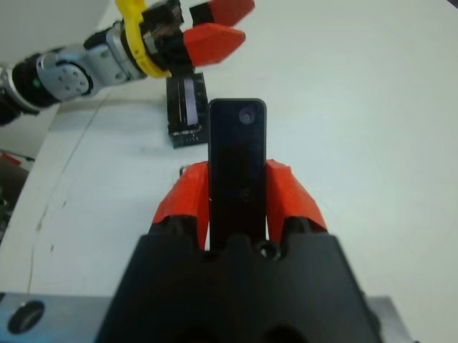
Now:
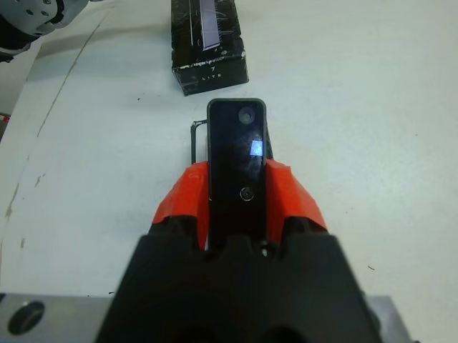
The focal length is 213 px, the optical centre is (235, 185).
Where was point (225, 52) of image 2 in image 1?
[200, 126]
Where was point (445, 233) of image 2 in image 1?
hidden
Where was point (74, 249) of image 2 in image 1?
[94, 249]
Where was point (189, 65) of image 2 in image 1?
[179, 132]
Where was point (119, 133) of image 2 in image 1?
[127, 172]
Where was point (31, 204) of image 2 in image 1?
[59, 220]
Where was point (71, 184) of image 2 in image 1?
[91, 206]
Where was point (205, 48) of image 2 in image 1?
[188, 123]
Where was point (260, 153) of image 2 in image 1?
moved
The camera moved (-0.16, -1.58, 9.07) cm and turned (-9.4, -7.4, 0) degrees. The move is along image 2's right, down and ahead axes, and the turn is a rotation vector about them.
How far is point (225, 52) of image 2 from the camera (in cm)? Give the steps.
Same point in image 1: (200, 126)
Lens distortion: small
Without the rotation = (200, 126) rotated by (9.4, 7.4, 0) degrees = (227, 87)
Disparity in y = 87 - 52 = 35 px
Pixels from centre = 87 - 185 = -98 px
Depth = (focal length * move down - pixels from centre * move ahead) / disparity = (213 * (-1.58) - (-98) * 9.07) / 35 = (-336.54 - (-888.86)) / 35 = 552.32 / 35 = 15.8 cm
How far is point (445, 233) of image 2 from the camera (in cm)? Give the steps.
Same point in image 1: hidden, so can't triangulate
Depth: about 11.3 cm
